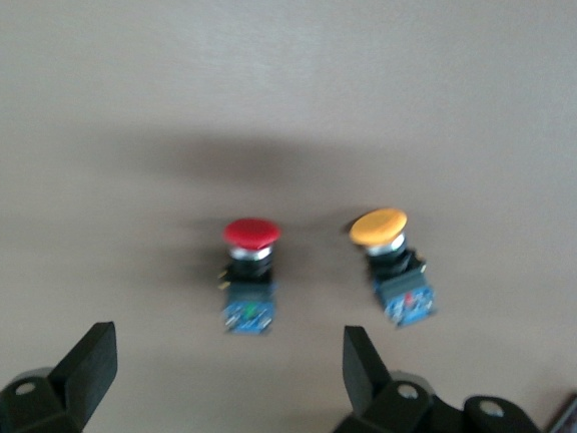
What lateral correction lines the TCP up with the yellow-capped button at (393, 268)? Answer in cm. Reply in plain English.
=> 10.5 cm to the right, more or less.
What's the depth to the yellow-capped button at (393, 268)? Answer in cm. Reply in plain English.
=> Roughly 26.9 cm.
